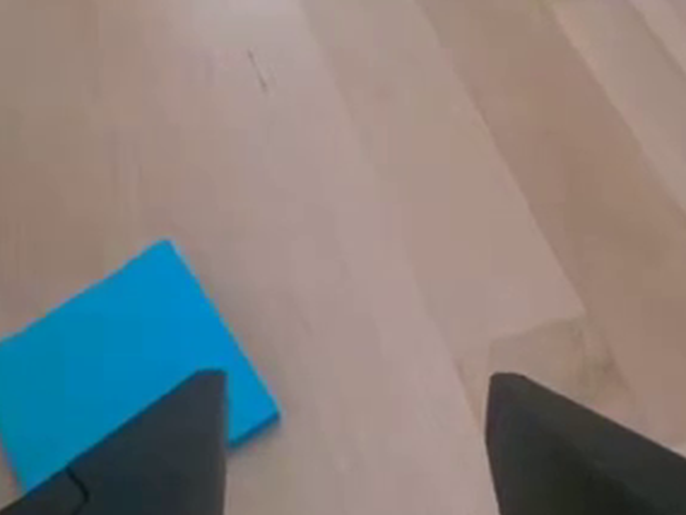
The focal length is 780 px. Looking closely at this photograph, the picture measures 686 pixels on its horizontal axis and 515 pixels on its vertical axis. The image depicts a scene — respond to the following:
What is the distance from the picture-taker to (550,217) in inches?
10.85

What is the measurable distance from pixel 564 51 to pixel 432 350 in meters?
0.143

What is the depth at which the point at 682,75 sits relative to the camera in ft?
1.011

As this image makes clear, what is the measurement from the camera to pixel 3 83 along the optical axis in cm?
32.2

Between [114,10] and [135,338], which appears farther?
[114,10]

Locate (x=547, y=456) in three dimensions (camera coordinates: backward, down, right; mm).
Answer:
(-86, 22, 23)

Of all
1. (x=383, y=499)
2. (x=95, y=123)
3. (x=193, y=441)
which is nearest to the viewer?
(x=193, y=441)

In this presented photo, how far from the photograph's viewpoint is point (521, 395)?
0.097 metres

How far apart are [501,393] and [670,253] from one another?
0.613 ft

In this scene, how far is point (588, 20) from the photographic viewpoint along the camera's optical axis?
1.071ft

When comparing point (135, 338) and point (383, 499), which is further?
point (135, 338)

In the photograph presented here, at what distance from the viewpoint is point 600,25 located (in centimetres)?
32.4

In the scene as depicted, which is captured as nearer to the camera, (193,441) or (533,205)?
(193,441)

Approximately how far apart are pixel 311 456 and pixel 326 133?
12.7 centimetres

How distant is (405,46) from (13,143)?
0.535 ft

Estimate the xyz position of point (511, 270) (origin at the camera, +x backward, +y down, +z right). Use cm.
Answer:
(-26.5, 0.5, 5.6)

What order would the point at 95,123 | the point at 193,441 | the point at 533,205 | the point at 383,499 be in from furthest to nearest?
the point at 95,123
the point at 533,205
the point at 383,499
the point at 193,441

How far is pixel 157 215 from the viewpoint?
283 millimetres

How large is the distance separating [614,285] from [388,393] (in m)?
0.084

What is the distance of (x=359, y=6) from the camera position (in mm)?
337

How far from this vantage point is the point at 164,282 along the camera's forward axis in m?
0.255

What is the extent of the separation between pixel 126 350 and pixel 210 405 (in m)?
0.164

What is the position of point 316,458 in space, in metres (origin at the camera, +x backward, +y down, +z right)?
(-0.233, 0.061, -0.008)
